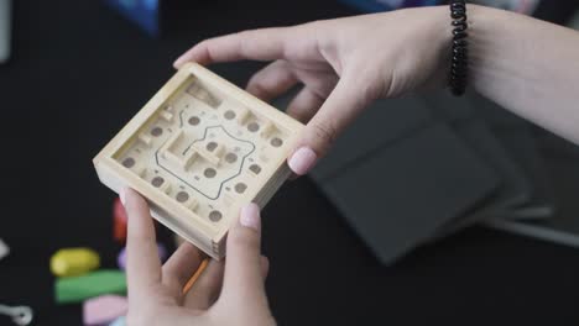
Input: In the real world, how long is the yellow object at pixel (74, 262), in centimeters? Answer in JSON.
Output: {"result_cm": 3.4}
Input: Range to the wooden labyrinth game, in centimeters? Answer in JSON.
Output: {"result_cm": 54.6}
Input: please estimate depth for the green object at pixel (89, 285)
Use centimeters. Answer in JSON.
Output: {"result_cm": 60.7}
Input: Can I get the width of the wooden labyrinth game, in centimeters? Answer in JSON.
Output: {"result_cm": 11.8}
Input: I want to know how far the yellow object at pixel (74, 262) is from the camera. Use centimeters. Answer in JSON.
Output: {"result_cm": 61.3}
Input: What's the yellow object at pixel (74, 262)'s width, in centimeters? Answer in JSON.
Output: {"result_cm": 1.9}
